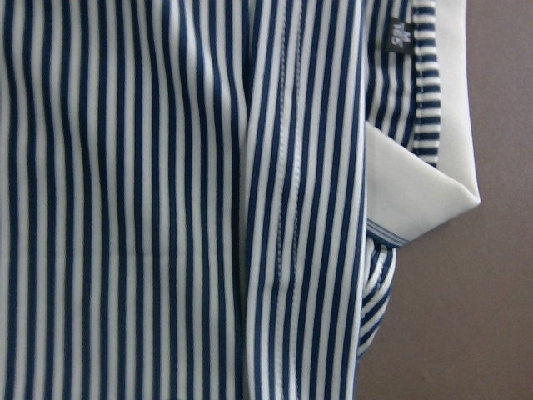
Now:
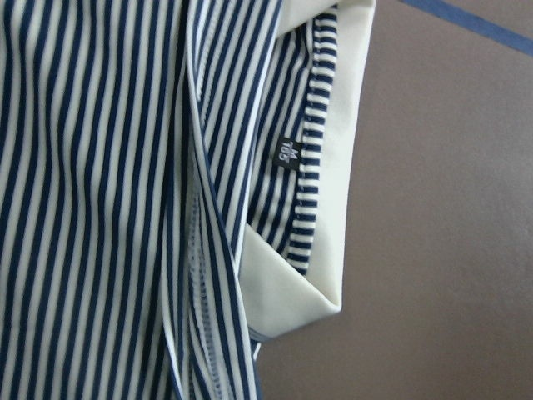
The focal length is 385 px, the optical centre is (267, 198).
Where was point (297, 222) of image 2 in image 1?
[421, 111]
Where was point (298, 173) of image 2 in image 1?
[414, 58]
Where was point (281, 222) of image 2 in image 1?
[402, 115]
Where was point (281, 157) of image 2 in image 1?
[394, 41]
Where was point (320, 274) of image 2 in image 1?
[452, 167]
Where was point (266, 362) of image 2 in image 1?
[404, 271]
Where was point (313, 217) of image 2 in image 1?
[438, 102]
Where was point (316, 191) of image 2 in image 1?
[436, 74]
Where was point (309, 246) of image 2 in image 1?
[437, 136]
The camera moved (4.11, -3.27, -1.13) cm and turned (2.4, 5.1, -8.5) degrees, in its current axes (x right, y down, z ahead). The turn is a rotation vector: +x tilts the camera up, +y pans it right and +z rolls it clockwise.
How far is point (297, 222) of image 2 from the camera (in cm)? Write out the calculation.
Match in image 1: (421, 111)
Lens distortion: small
With the camera's turn undone = (421, 111) rotated by (-2.4, -5.1, 8.5) degrees = (391, 150)
Parallax in x = 391 - 297 = 94 px
Pixels from centre = 391 - 267 = 124 px
Depth = (focal length * move right - pixels from centre * move ahead) / parallax = (385 * 4.11 - 124 * (-1.13)) / 94 = (1582.35 - (-140.12)) / 94 = 1722.47 / 94 = 18.3 cm
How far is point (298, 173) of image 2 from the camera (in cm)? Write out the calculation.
Match in image 1: (414, 58)
Lens distortion: small
With the camera's turn undone = (414, 58) rotated by (-2.4, -5.1, 8.5) degrees = (391, 100)
Parallax in x = 391 - 298 = 93 px
Pixels from centre = 391 - 267 = 124 px
Depth = (focal length * move right - pixels from centre * move ahead) / parallax = (385 * 4.11 - 124 * (-1.13)) / 93 = (1582.35 - (-140.12)) / 93 = 1722.47 / 93 = 18.5 cm
